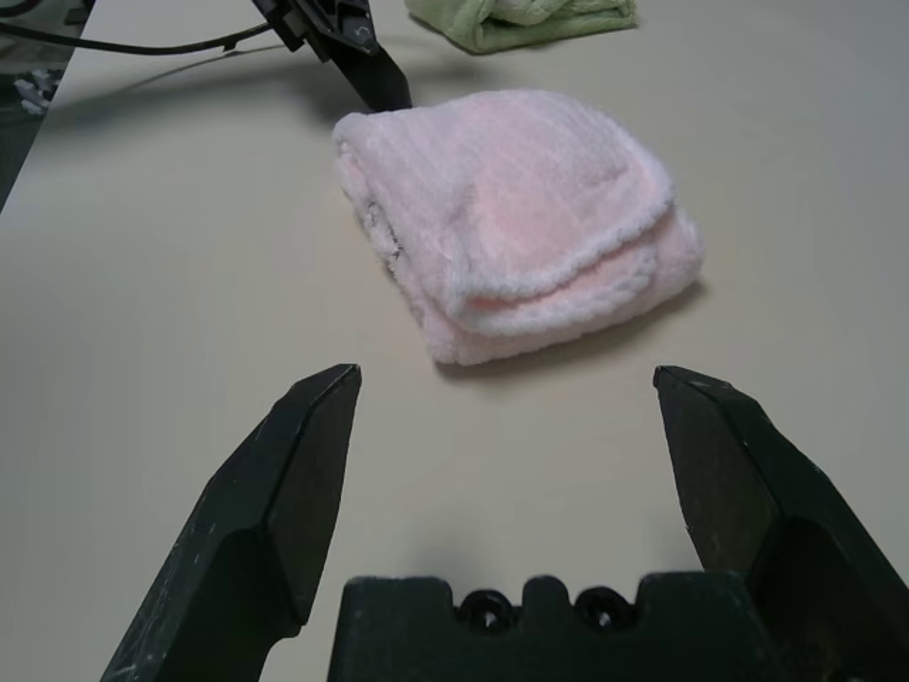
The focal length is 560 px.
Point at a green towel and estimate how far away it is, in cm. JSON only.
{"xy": [477, 24], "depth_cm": 43.0}
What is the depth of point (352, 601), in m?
0.06
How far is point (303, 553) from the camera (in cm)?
9.0
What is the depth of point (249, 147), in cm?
33.1
